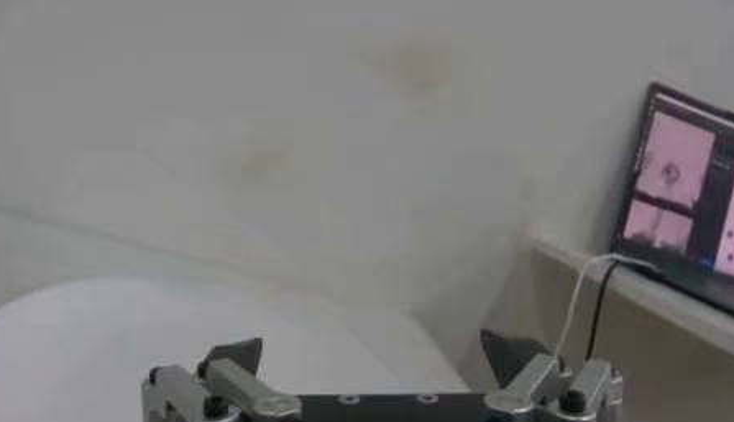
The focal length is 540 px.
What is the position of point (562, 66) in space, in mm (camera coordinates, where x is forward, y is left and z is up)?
(754, -268, 199)

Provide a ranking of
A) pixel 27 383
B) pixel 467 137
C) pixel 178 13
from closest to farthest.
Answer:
pixel 27 383
pixel 178 13
pixel 467 137

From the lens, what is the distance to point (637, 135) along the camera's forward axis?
0.79 metres

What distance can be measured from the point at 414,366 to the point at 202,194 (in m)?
0.34

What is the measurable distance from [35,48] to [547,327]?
30.37 inches

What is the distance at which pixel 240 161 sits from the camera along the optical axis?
26.86 inches

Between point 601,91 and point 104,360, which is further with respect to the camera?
point 601,91

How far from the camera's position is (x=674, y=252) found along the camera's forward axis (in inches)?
31.28

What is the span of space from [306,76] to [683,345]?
0.67 metres

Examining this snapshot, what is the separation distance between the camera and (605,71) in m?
0.77

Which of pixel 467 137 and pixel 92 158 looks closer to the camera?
pixel 92 158

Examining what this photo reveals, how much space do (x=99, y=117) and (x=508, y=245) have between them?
0.56 m

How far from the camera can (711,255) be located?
0.81m

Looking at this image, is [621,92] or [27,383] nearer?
[27,383]

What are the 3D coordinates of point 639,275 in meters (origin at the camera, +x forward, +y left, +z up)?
(0.677, -0.337, -0.080)

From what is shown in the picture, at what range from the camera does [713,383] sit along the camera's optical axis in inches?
32.94

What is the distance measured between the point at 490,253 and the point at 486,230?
34 millimetres

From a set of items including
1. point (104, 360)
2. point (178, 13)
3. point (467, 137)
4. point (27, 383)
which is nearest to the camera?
point (27, 383)

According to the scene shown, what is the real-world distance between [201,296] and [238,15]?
0.35m

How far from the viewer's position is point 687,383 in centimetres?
82.1

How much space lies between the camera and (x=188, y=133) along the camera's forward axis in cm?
66.3

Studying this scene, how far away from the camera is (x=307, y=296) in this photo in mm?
697

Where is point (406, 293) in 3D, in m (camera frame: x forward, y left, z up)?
(0.758, -0.054, -0.115)
